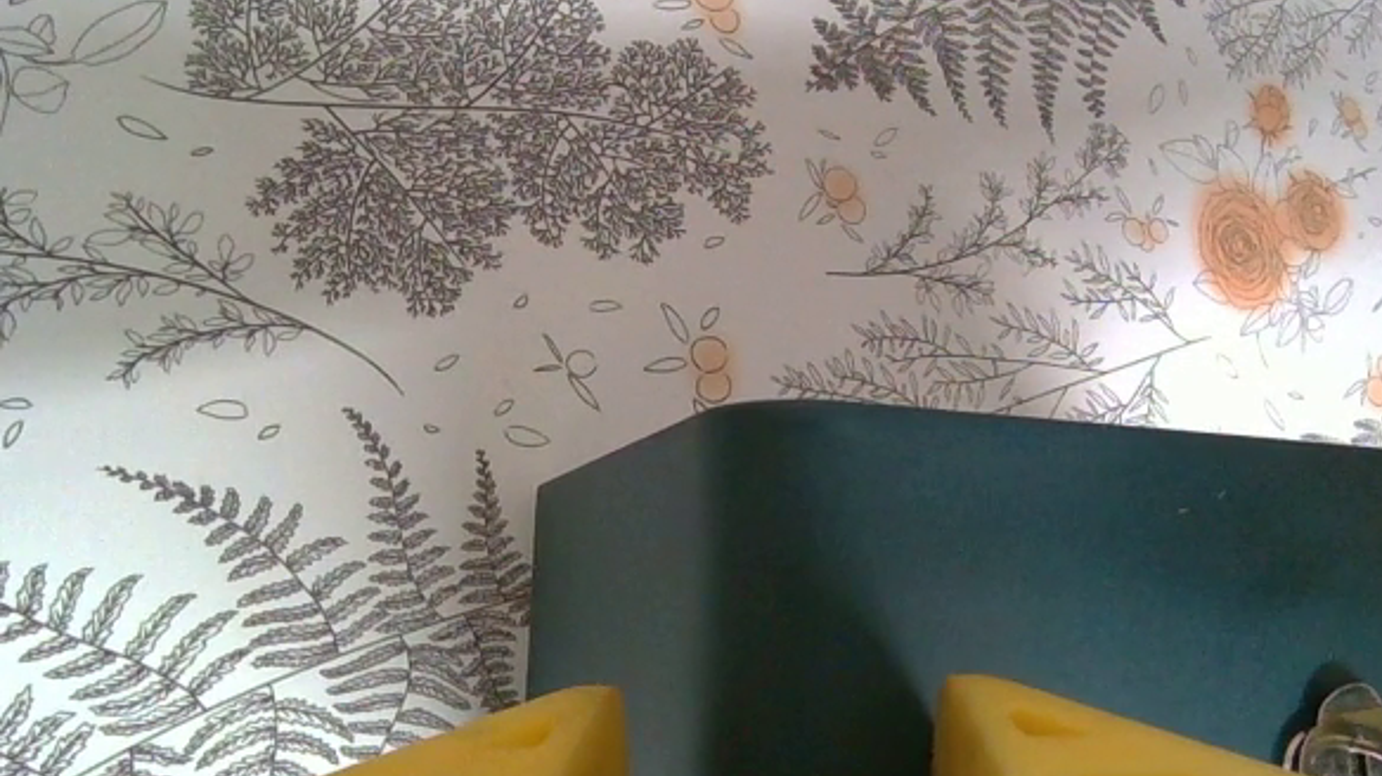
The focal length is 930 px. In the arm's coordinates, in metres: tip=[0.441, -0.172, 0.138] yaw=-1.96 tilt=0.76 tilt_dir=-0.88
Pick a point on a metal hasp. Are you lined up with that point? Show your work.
Metal hasp: pixel (1359, 746)
Spot straight below the gripper: (783, 724)
Offset right in the picture ~ 0.076 m
Offset up in the picture ~ -0.008 m
Picture right, in the arm's axes = (cos(yaw), sin(yaw)) = (cos(-1.96), sin(-1.96)) = (-0.379, -0.925)
Picture up, in the arm's axes = (-sin(yaw), cos(yaw)) = (0.925, -0.379)
Move = offset right * picture right + offset up * picture up = 0.076 * (-0.379, -0.925) + (-0.008) * (0.925, -0.379) = (-0.036, -0.067) m
Target = tip + move = (0.441, -0.172) + (-0.036, -0.067) = (0.405, -0.239) m
Length of the move = sqrt((-0.036)**2 + (-0.067)**2) = 0.076 m
Lined up (within 0.02 m)? 0.076 >= 0.02, so no
